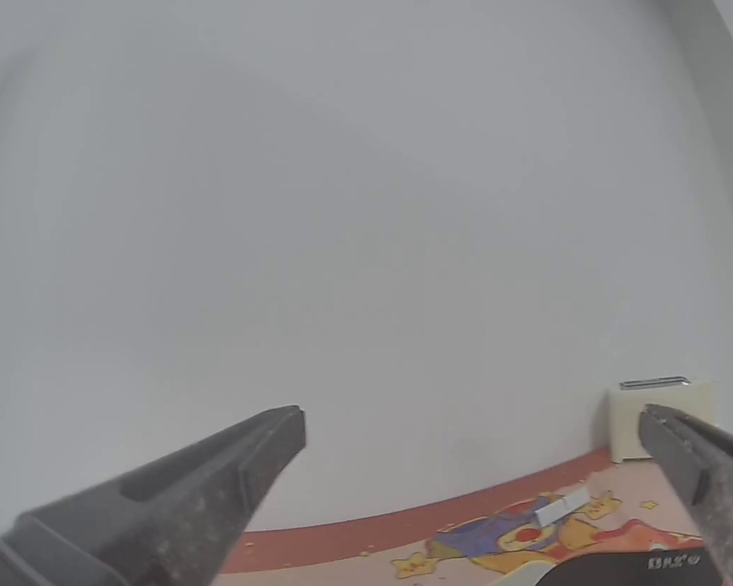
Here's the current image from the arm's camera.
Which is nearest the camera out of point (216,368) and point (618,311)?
point (216,368)
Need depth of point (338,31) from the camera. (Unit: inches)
27.9 inches
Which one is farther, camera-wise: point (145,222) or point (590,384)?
point (590,384)
